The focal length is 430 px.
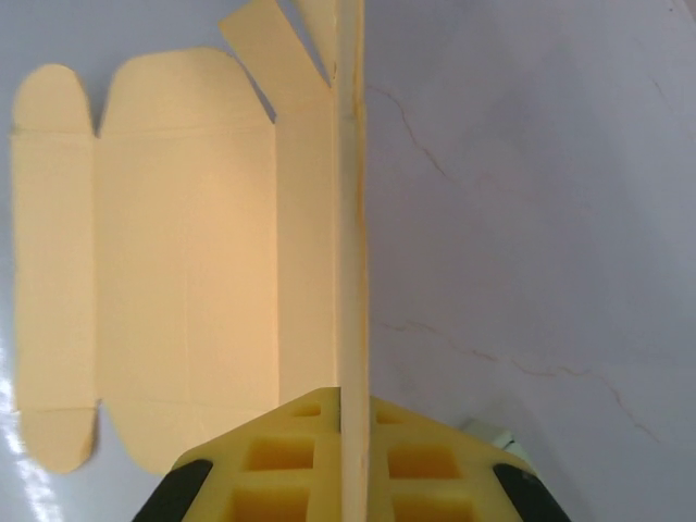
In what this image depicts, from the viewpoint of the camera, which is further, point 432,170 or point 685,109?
point 685,109

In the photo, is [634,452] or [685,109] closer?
[634,452]

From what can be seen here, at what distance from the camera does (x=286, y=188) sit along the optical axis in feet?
0.73

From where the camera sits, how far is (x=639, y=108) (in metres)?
0.34

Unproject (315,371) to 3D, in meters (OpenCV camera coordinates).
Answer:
(-0.015, 0.055, 0.214)

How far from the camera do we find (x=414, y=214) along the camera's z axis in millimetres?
283

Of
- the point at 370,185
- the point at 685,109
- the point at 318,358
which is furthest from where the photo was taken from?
the point at 685,109

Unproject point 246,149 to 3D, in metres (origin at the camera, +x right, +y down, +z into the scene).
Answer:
(-0.053, -0.059, 0.226)

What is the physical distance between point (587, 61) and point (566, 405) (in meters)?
0.26

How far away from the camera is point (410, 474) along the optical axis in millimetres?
73

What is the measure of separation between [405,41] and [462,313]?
196 mm

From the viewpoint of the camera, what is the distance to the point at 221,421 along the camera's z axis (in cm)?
21.8

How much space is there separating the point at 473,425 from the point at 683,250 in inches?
8.48

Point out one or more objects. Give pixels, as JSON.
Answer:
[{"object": "upright side panel", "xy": [350, 218]}]

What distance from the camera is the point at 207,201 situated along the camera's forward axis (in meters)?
0.23

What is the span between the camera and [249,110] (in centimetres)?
22.8

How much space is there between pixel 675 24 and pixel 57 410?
0.53 meters

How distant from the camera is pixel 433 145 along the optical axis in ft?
0.96
